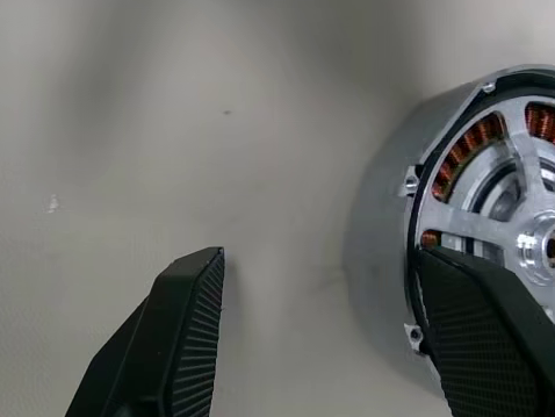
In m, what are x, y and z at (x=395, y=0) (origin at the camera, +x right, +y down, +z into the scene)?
(0.033, -0.058, 0.129)

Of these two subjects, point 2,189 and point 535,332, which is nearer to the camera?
point 535,332

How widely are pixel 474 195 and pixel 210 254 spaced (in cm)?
6.3

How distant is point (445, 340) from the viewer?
87 millimetres

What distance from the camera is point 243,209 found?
0.11 metres

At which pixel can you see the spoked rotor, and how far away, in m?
[547, 242], 0.109 m

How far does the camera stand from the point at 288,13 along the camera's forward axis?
4.66 inches

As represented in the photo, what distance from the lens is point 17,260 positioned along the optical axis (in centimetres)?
9.5

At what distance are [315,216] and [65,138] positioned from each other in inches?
2.42

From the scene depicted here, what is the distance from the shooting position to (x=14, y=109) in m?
0.10

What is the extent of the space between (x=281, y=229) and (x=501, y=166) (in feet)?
0.18

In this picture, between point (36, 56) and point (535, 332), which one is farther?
point (36, 56)

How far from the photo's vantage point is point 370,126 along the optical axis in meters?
0.12

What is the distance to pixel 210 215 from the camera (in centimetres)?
10.9

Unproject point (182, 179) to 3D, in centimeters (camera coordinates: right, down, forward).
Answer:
(-2.2, -0.7, 10.7)

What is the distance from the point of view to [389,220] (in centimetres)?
12.3

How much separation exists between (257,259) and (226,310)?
0.01 metres
